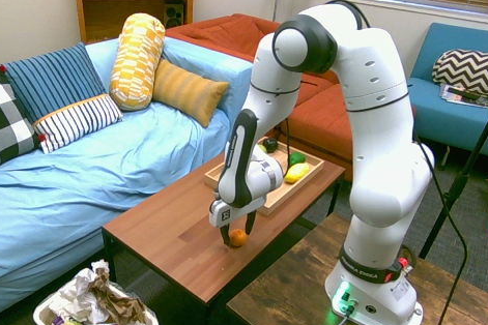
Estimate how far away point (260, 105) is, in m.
0.913
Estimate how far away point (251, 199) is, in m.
0.993
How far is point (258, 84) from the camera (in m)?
0.911
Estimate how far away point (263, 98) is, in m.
0.906
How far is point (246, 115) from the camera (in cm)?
92.7
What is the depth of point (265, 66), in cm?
87.9
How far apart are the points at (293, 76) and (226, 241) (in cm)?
56.1
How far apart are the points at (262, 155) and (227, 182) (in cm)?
12.8
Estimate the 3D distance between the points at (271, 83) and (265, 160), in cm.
23.2
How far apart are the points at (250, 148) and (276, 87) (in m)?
0.146
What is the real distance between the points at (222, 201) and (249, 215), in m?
0.141
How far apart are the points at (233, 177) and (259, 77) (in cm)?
24.3
